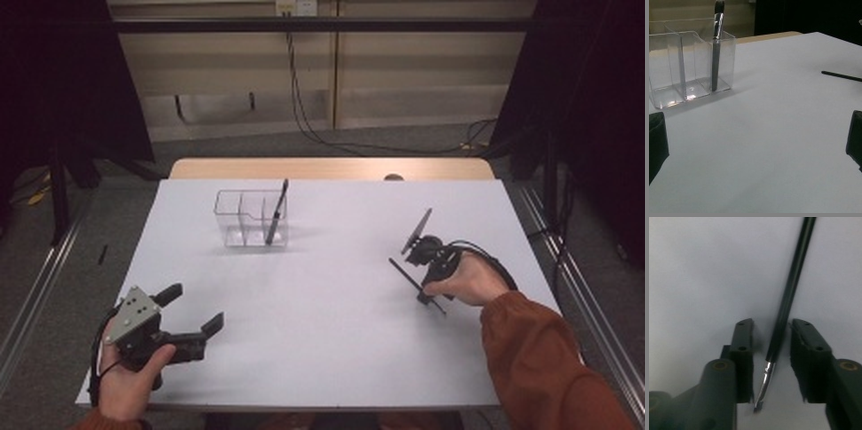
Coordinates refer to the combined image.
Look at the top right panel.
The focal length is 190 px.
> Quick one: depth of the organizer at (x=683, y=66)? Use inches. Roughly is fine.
10 in
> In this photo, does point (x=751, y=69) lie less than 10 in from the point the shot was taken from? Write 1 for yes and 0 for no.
0
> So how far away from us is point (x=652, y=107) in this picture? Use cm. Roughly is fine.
25 cm
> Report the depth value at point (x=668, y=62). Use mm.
228 mm
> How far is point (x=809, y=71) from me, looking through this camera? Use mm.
422 mm
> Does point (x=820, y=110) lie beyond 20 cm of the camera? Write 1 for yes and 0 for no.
1
